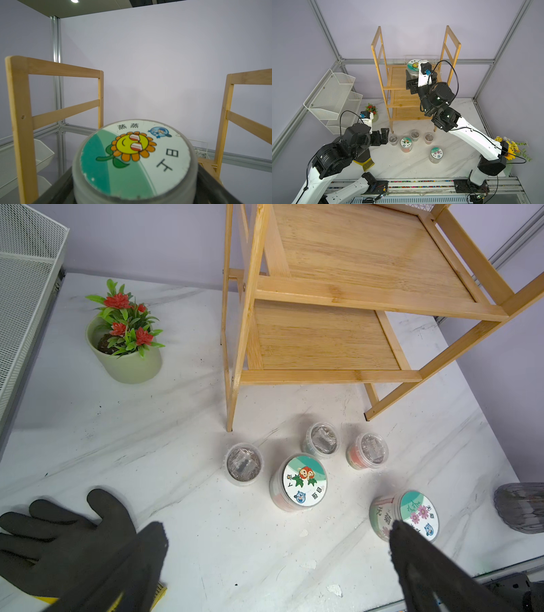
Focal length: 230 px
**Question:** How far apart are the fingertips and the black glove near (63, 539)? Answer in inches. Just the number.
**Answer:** 15.6

